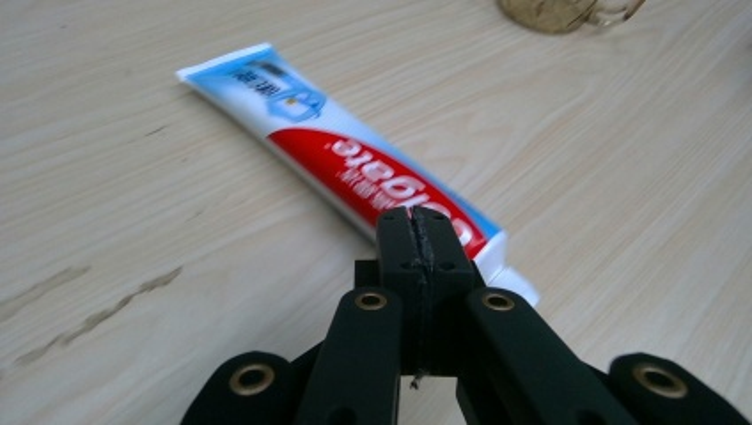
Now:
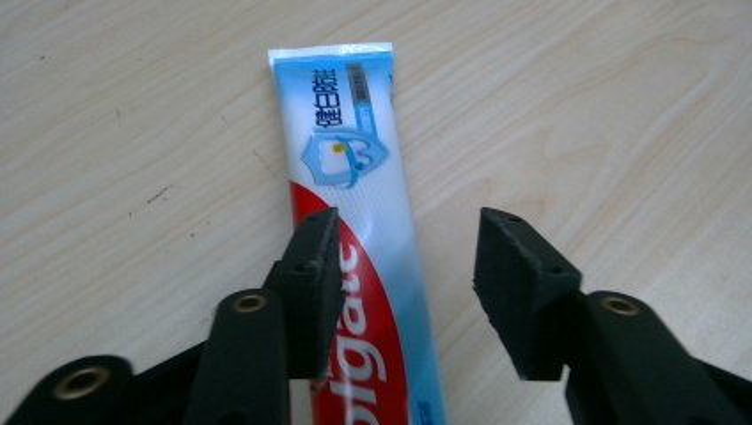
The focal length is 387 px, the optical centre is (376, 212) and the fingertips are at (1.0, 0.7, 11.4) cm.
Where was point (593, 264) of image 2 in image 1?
[499, 201]
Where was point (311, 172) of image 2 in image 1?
[284, 118]
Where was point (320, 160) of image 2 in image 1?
[284, 111]
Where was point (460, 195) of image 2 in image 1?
[403, 149]
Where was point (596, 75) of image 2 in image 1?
[507, 84]
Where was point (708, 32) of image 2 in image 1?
[585, 67]
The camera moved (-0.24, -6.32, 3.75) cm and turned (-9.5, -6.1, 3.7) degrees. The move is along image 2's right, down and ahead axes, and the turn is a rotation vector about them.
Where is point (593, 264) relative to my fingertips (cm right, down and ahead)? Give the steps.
Same point in image 1: (499, 201)
Lens distortion: small
Without the rotation = (499, 201) rotated by (9.5, 6.1, -3.7) degrees = (546, 124)
Parallax in y = 124 - 264 = -140 px
Pixels from centre = 124 - 212 = -88 px
Depth = (focal length * move down - pixels from centre * move ahead) / parallax = (387 * (-6.32) - (-88) * 3.75) / (-140) = (-2445.84 - (-330)) / (-140) = -2115.84 / (-140) = 15.1 cm
Right of the camera = (x - centre x) * depth / focal length = (593 - 376) * 15.1 / 387 = 8.5 cm
Down from the camera = (y - centre y) * depth / focal length = (264 - 212) * 15.1 / 387 = 2.0 cm
From the fingertips = (right, down, depth) - fingertips = (8.5, 2.0, 15.1) - (1.0, 0.7, 11.4) = (7.5, 1.3, 3.7) cm
Would the fingertips close on that exact spot? no
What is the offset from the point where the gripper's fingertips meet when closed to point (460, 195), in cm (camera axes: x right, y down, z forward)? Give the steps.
Same point in image 1: (403, 149)
Lens distortion: small
Without the rotation = (403, 149) rotated by (9.5, 6.1, -3.7) degrees = (440, 76)
Parallax in y = 76 - 195 = -119 px
Pixels from centre = 76 - 212 = -136 px
Depth = (focal length * move down - pixels from centre * move ahead) / parallax = (387 * (-6.32) - (-136) * 3.75) / (-119) = (-2445.84 - (-510)) / (-119) = -1935.84 / (-119) = 16.3 cm
Right of the camera = (x - centre x) * depth / focal length = (460 - 376) * 16.3 / 387 = 3.5 cm
Down from the camera = (y - centre y) * depth / focal length = (195 - 212) * 16.3 / 387 = -0.7 cm
From the fingertips = (right, down, depth) - fingertips = (3.5, -0.7, 16.3) - (1.0, 0.7, 11.4) = (2.5, -1.4, 4.9) cm
Would the fingertips close on that exact spot? no
